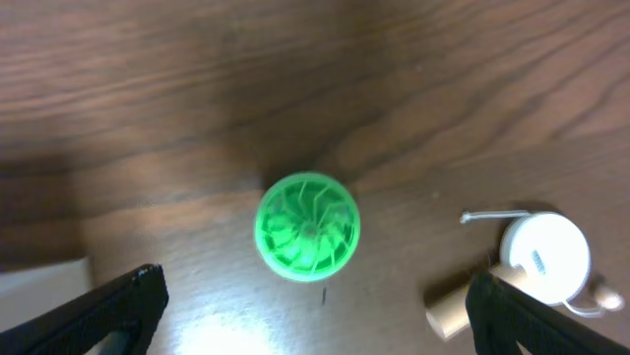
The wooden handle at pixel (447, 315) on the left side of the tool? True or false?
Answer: False.
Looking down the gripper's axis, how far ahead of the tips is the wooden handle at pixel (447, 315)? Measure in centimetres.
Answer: 5.1
